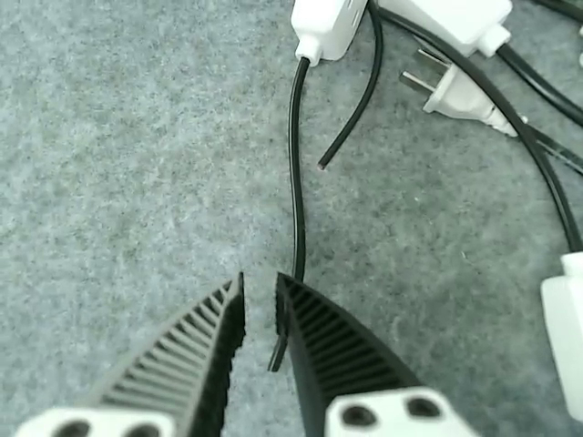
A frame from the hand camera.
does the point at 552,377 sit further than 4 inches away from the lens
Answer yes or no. yes
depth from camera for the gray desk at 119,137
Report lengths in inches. 7 inches
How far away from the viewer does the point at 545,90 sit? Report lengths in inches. 6 inches
